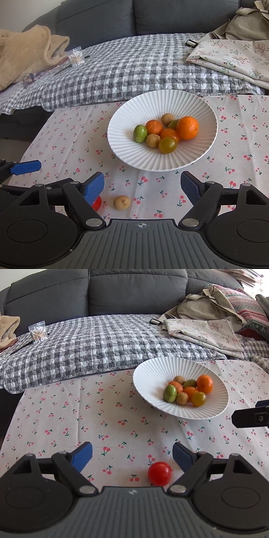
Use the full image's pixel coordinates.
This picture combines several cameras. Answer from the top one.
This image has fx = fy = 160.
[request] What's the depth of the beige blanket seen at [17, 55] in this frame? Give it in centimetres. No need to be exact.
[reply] 81 cm.
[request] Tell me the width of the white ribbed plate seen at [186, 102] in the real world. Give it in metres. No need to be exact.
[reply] 0.21 m.
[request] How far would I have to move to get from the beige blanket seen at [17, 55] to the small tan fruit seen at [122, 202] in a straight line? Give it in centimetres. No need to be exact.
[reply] 123 cm.
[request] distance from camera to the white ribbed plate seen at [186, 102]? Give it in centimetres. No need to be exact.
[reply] 36 cm.
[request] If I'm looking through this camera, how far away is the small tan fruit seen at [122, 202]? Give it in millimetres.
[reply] 247 mm.
